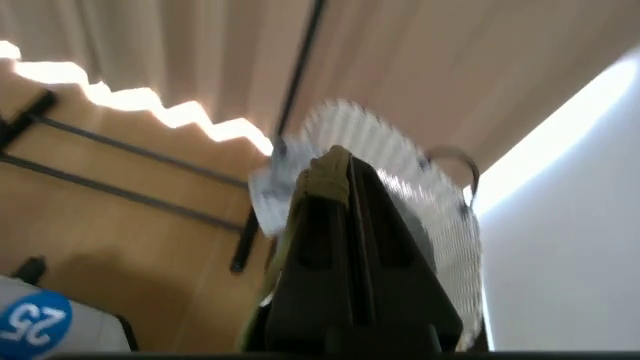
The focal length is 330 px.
Operator: Depth of the surface at <514, 154> from the viewer?
A) 206.3 centimetres B) 100.4 centimetres C) 143.9 centimetres
Robot: B)
Operator: Depth of the surface at <419, 123> from the viewer?
A) 114.5 centimetres B) 62.3 centimetres
Robot: A)
Operator: Depth of the surface at <207, 308> from the viewer?
A) 155.5 centimetres B) 82.0 centimetres C) 43.2 centimetres
Robot: B)
